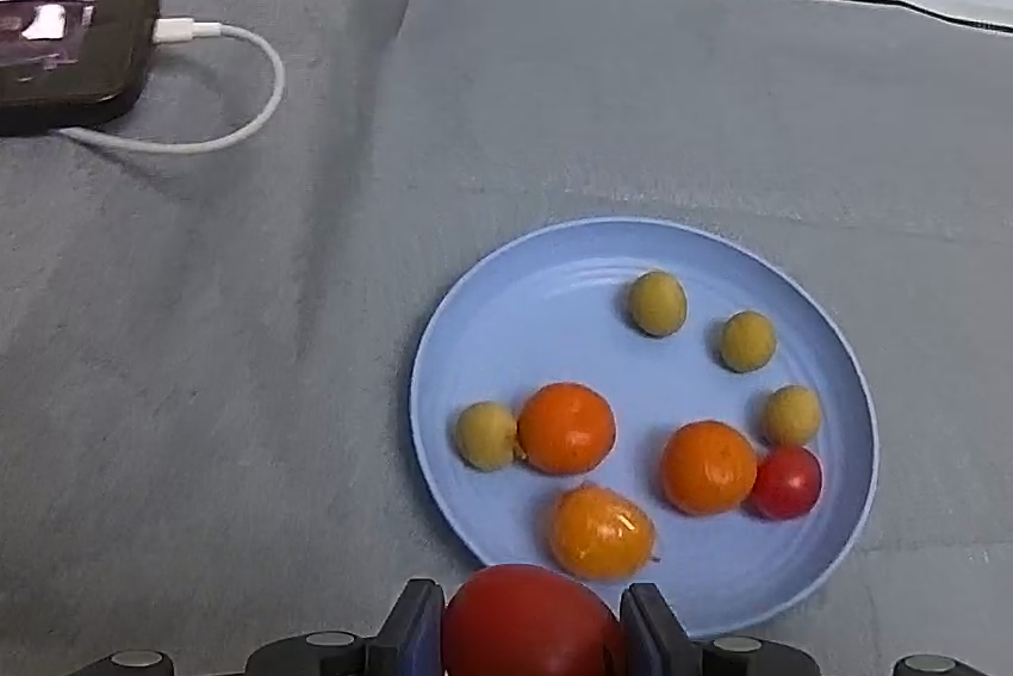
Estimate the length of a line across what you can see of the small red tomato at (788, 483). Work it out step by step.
Real span ≈ 3.1 cm
Edge pixels: (776, 520), (801, 448)
Apparent span = sqrt((801 - 776)^2 + (520 - 448)^2) = 76 px
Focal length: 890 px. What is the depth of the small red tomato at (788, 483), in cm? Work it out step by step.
Distance from the camera = focal length * real span / apparent span = 890 * 3.1 / 76 = 36.3 cm
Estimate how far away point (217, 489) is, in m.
0.275
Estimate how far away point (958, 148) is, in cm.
50.2
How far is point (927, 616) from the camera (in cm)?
35.0
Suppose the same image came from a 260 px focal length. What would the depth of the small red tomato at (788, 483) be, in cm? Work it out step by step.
Distance from the camera = focal length * real span / apparent span = 260 * 3.1 / 76 = 10.6 cm
